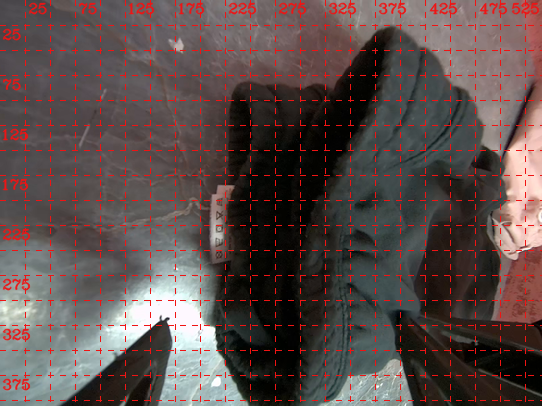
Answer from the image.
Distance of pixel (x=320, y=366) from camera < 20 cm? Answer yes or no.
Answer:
yes
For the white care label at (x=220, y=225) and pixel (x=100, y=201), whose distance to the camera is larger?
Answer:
the white care label at (x=220, y=225)
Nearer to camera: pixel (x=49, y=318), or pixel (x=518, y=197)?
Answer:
pixel (x=49, y=318)
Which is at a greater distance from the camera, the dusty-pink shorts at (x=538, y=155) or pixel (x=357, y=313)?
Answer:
the dusty-pink shorts at (x=538, y=155)
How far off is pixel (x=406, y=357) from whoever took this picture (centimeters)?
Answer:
9 cm
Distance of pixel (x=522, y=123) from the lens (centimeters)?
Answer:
42 cm
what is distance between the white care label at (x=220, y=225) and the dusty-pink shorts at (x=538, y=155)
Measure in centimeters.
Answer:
68 cm
